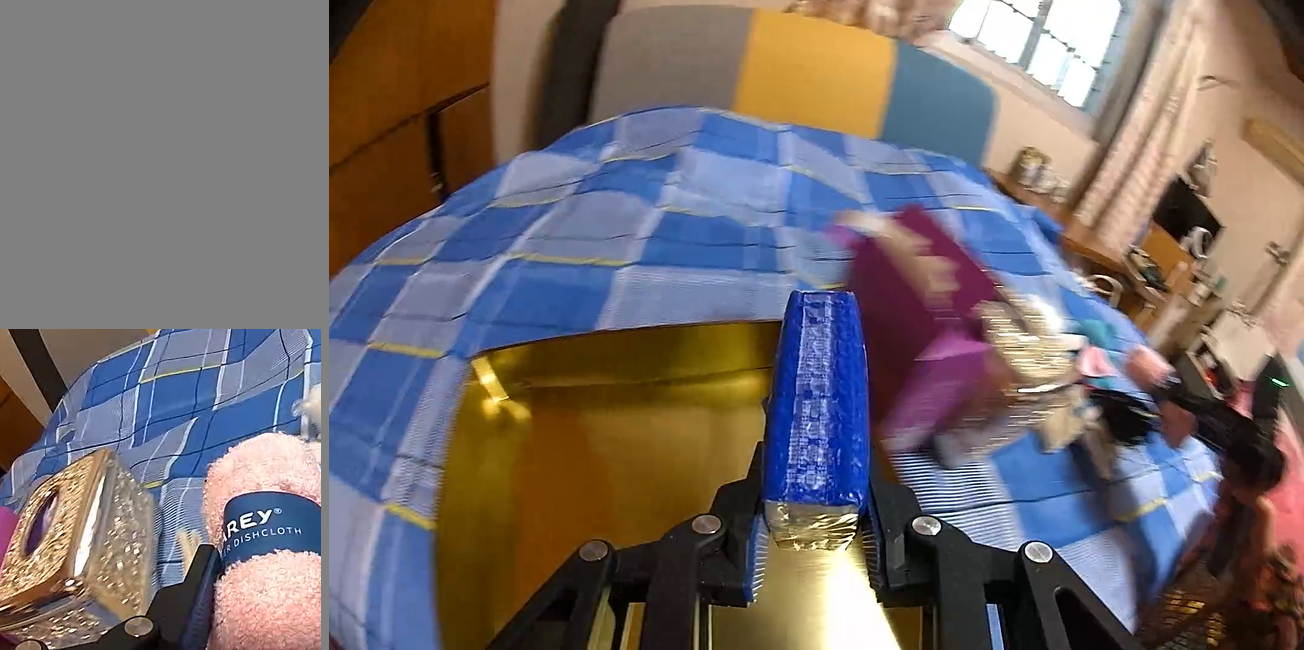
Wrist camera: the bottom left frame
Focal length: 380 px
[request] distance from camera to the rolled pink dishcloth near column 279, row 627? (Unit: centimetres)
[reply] Roughly 8.6 cm.
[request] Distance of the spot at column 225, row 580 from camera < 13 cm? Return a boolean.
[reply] True
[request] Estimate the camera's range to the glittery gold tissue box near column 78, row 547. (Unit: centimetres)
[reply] Roughly 26.8 cm.
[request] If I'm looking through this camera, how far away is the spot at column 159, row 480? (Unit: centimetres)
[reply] Roughly 45.1 cm.
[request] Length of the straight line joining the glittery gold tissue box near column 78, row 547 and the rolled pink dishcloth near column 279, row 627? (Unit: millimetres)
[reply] Roughly 203 mm.
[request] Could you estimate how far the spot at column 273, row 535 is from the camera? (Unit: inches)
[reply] Roughly 4.1 in.
